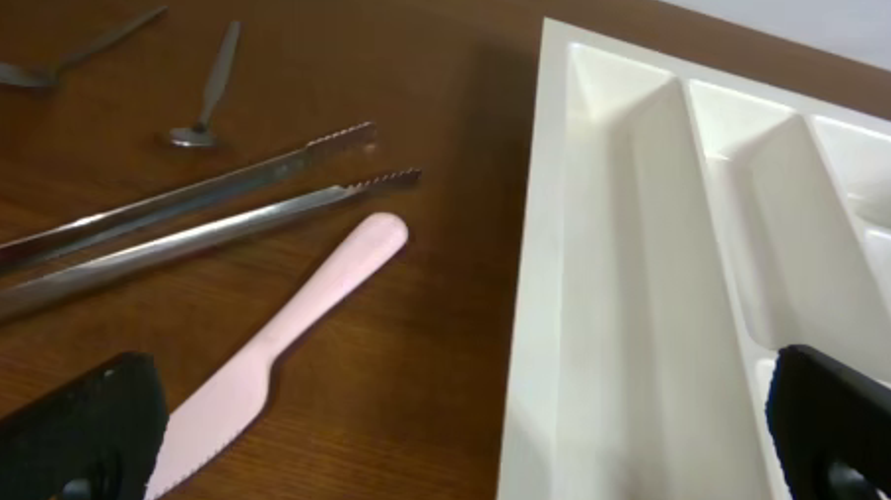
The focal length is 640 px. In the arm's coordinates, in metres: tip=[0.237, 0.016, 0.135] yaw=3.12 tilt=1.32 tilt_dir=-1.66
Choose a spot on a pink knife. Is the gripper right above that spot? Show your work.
Pink knife: pixel (213, 418)
Where the gripper would land: below the image
Error right in the image ≈ -0.054 m
Error up in the image ≈ 0.058 m
Image right, in the arm's axes = (cos(yaw), sin(yaw)) = (cos(3.12), sin(3.12)) = (-1.000, 0.022)
Image up, in the arm's axes = (-sin(yaw), cos(yaw)) = (-0.022, -1.000)
Move = error right × image right + error up × image up = -0.054 × (-1.000, 0.022) + 0.058 × (-0.022, -1.000) = (0.053, -0.059) m
Goal = tip + move = (0.237, 0.016) + (0.053, -0.059) = (0.290, -0.043) m
Distance to move = √(0.053² + (-0.059)²) = 0.079 m
Lined up (within 0.02 m)? 0.079 ≥ 0.02, so no
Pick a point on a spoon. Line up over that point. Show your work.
Spoon: pixel (32, 77)
Where the gripper would land: below the image
Error right in the image ≈ -0.194 m
Error up in the image ≈ 0.222 m
Image right, in the arm's axes = (cos(yaw), sin(yaw)) = (cos(3.12), sin(3.12)) = (-1.000, 0.022)
Image up, in the arm's axes = (-sin(yaw), cos(yaw)) = (-0.022, -1.000)
Move = error right × image right + error up × image up = -0.194 × (-1.000, 0.022) + 0.222 × (-0.022, -1.000) = (0.189, -0.226) m
Goal = tip + move = (0.237, 0.016) + (0.189, -0.226) = (0.426, -0.210) m
Distance to move = √(0.189² + (-0.226)²) = 0.295 m
Lined up before moving (within 0.02 m)? 0.295 ≥ 0.02, so no
